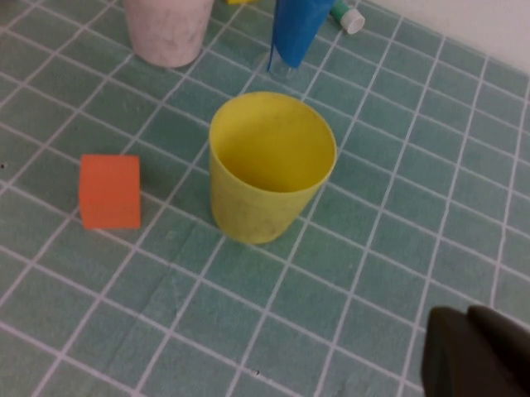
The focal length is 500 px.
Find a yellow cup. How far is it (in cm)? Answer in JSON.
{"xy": [270, 165], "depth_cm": 36.6}
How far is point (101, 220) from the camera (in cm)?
33.1
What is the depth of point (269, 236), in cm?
34.3
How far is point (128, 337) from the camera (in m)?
0.306
